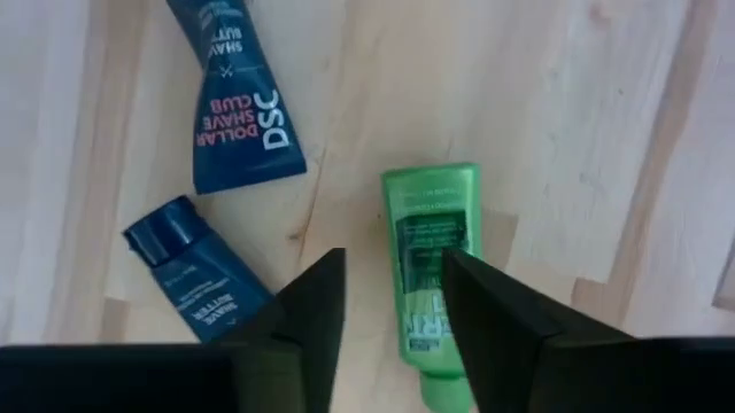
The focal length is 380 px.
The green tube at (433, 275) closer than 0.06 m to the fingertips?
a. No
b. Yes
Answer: b
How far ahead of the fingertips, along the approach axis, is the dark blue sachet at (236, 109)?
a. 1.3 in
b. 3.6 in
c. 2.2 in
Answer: c
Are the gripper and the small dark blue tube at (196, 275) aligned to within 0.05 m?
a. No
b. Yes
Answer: a
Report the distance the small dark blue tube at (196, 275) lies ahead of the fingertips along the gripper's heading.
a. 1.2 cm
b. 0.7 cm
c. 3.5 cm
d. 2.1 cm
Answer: c
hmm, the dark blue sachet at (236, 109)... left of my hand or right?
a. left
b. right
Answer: a
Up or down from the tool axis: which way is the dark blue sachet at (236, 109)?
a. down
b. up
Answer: b
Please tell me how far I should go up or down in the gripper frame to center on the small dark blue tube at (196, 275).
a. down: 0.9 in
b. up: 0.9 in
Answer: a
